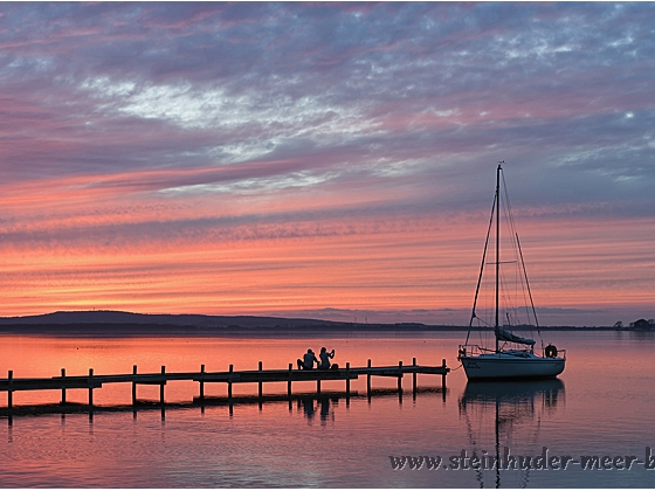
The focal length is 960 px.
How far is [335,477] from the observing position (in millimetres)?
23282

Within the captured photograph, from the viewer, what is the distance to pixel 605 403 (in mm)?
43888

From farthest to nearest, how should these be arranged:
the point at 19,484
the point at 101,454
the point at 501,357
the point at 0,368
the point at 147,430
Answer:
the point at 0,368 → the point at 501,357 → the point at 147,430 → the point at 101,454 → the point at 19,484

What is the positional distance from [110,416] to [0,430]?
18.1 ft

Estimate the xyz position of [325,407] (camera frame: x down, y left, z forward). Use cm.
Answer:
(680, 8, 4036)

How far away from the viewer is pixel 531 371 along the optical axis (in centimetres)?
5574

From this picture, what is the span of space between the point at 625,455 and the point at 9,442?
17.9 metres

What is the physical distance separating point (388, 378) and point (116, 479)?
132 ft

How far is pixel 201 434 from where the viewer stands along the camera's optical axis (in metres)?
31.0

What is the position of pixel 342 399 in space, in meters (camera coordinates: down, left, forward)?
(7.06, -0.67, 44.14)

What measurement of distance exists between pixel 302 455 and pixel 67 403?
55.0ft

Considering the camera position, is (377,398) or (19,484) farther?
(377,398)

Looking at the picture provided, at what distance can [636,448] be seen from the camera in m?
28.9

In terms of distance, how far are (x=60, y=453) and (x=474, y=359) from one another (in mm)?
31667

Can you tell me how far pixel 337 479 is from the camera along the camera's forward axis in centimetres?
2302

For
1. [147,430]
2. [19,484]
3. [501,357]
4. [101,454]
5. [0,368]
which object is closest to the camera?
[19,484]

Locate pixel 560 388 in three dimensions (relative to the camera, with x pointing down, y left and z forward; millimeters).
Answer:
(7837, -12743, 52992)

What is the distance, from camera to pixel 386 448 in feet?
92.9

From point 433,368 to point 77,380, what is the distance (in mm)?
19272

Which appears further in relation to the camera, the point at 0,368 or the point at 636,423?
the point at 0,368

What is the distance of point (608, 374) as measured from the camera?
68.0 meters

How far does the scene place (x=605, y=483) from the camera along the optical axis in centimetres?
2280

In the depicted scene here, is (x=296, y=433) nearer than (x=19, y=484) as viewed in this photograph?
No
